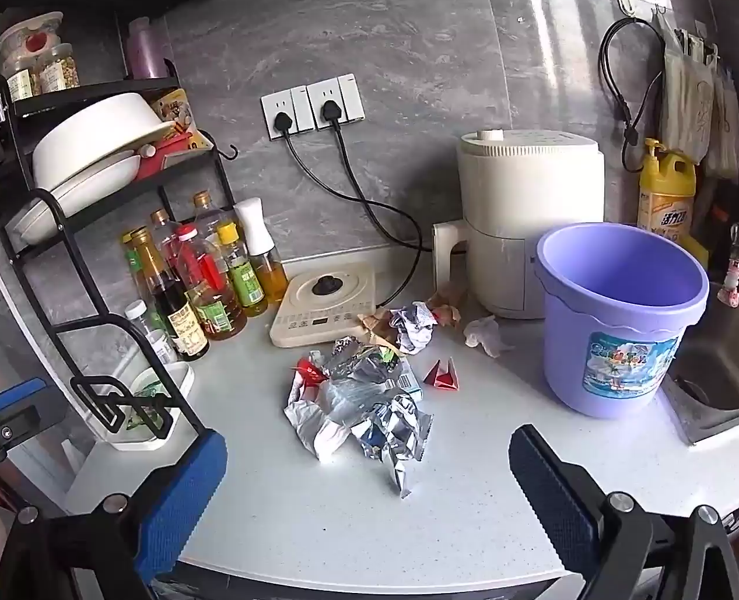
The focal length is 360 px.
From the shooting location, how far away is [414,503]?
0.980ft

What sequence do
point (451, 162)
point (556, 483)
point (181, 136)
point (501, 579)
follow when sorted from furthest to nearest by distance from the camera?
1. point (451, 162)
2. point (181, 136)
3. point (501, 579)
4. point (556, 483)

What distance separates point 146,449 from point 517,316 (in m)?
0.566

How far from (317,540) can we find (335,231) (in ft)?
1.803

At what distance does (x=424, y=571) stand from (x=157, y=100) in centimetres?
81.6

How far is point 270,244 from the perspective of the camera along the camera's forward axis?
0.655 metres

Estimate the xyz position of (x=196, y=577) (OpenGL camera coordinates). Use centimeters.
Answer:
(-20.6, -32.3, -29.0)

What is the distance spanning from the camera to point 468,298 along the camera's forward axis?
1.870 feet

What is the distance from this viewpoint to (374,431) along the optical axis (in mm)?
344

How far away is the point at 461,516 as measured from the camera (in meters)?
0.276

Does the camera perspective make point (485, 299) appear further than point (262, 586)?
Yes

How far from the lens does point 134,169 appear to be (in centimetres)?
36.8

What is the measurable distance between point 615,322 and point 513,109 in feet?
1.539

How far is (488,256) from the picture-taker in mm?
469

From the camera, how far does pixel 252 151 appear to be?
24.24 inches

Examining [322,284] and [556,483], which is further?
[322,284]

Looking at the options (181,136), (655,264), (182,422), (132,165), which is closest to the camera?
(655,264)

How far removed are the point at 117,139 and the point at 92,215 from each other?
3.52 inches

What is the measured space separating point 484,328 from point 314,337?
0.810 ft

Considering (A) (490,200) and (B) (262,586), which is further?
(A) (490,200)

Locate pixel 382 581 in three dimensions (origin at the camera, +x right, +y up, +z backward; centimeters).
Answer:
(1.2, -23.7, -23.5)

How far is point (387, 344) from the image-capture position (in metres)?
0.449

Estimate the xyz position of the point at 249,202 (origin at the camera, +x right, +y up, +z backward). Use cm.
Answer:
(-21.6, 18.0, -61.0)
